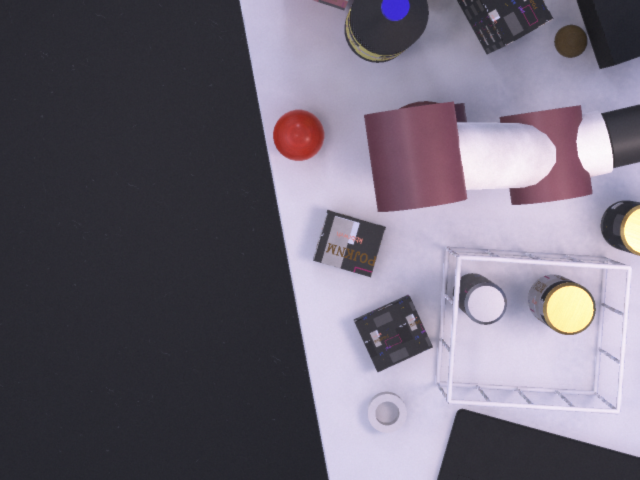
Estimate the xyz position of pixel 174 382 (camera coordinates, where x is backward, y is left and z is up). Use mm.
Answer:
(-2763, 280, -274)

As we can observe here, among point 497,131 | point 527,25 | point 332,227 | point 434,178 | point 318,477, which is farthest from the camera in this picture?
point 318,477

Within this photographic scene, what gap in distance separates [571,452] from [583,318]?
0.22 metres

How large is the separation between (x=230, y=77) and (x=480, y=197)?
947mm

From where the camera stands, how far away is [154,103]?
2728 mm

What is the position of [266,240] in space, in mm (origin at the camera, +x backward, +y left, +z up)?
(-2749, 102, -1)

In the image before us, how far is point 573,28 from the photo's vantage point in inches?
72.87

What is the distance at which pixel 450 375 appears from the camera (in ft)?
5.81

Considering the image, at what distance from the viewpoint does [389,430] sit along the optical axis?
6.225 ft

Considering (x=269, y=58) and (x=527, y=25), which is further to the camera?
(x=269, y=58)

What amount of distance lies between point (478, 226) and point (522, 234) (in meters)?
0.06

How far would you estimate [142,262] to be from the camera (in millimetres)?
2747

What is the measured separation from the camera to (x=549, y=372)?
1.92m

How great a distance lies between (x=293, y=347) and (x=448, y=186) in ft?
4.30

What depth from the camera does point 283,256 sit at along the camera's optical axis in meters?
2.75

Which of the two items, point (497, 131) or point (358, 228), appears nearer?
point (497, 131)

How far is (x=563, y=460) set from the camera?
6.274 feet

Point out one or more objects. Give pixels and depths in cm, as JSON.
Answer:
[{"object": "can", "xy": [562, 304], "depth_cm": 178.8}]
